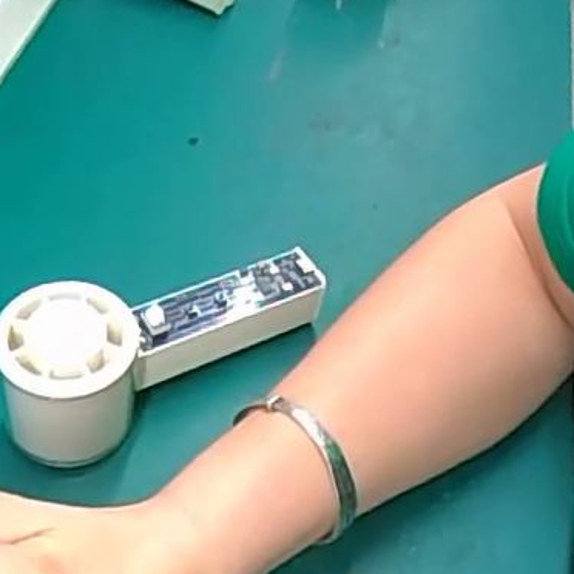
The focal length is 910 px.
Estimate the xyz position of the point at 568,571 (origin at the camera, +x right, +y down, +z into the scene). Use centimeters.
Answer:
(10.7, 10.8, 36.8)

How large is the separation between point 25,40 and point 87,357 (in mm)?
320

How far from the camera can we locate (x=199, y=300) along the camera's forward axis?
40.0cm

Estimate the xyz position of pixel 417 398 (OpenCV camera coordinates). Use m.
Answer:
(0.048, 0.041, 0.348)

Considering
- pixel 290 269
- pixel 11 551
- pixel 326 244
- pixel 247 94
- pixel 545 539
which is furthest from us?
pixel 247 94

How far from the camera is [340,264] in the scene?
466 millimetres

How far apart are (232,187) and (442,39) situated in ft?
0.678

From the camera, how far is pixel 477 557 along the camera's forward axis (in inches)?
14.75

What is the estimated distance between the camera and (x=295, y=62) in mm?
585

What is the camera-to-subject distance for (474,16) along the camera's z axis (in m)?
0.633

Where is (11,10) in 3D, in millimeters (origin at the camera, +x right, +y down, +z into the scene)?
(-192, -194, 609)

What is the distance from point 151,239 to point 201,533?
210mm

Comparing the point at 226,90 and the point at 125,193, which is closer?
the point at 125,193

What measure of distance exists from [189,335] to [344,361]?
0.246ft

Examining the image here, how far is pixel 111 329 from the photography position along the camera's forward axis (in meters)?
0.364

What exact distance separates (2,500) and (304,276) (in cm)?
18.7

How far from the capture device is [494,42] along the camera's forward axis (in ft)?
1.993

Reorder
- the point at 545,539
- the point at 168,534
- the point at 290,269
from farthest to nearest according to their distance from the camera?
the point at 290,269 → the point at 545,539 → the point at 168,534

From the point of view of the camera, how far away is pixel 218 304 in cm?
40.2

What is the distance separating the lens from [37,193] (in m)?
0.489

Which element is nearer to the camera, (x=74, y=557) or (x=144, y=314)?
(x=74, y=557)

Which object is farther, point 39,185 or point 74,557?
point 39,185

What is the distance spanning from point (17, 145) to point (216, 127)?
0.118 metres
